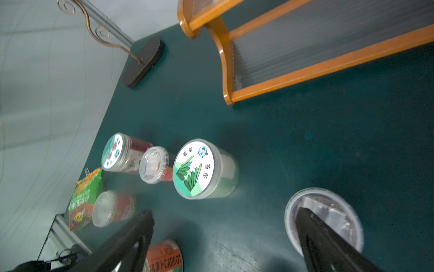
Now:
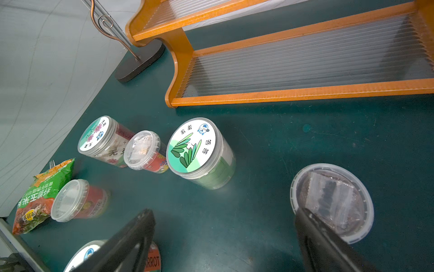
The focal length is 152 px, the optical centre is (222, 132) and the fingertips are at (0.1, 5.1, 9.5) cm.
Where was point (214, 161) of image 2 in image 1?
[215, 183]
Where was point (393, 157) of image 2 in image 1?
[399, 169]
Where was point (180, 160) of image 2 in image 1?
[185, 183]
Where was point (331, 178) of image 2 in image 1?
[325, 204]
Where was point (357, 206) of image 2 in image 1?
[348, 233]
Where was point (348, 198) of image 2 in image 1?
[339, 225]
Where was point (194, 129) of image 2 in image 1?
[194, 152]
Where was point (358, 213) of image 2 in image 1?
[349, 239]
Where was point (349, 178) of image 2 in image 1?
[342, 206]
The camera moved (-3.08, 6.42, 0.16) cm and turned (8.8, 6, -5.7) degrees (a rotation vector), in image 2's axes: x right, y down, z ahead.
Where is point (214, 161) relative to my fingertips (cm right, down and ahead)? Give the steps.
Match in image 1: (215, 183)
Lens distortion: small
Corrected for the turn = (215, 183) rotated by (-8.8, -6, 5.7) degrees = (191, 210)
Disparity in y = 210 - 161 = 49 px
Pixels from centre = 210 - 132 = 78 px
Depth = (focal length * move down - pixels from centre * move ahead) / disparity = (152 * 6.42 - 78 * 0.16) / 49 = (975.84 - 12.48) / 49 = 963.36 / 49 = 19.7 cm
Right of the camera ≈ -0.9 cm
Down from the camera ≈ 3.5 cm
From the fingertips = (right, down, depth) - fingertips = (-0.9, 3.5, 19.7) - (0.1, 5.1, 9.5) = (-1.0, -1.6, 10.2) cm
Is that point where the fingertips would close? no
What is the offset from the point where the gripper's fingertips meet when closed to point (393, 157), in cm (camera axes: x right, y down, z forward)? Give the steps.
Match in image 1: (399, 169)
Lens distortion: small
Corrected for the turn = (399, 169) rotated by (-8.8, -6, 5.7) degrees = (369, 206)
Disparity in y = 206 - 157 = 49 px
Pixels from centre = 206 - 132 = 74 px
Depth = (focal length * move down - pixels from centre * move ahead) / disparity = (152 * 6.42 - 74 * 0.16) / 49 = (975.84 - 11.84) / 49 = 964 / 49 = 19.7 cm
Right of the camera = (x - centre x) * depth / focal length = (393 - 222) * 19.7 / 152 = 22.2 cm
Down from the camera = (y - centre y) * depth / focal length = (157 - 132) * 19.7 / 152 = 3.2 cm
From the fingertips = (right, down, depth) - fingertips = (22.2, 3.2, 19.7) - (0.1, 5.1, 9.5) = (22.1, -1.9, 10.2) cm
Is that point where the fingertips would close? no
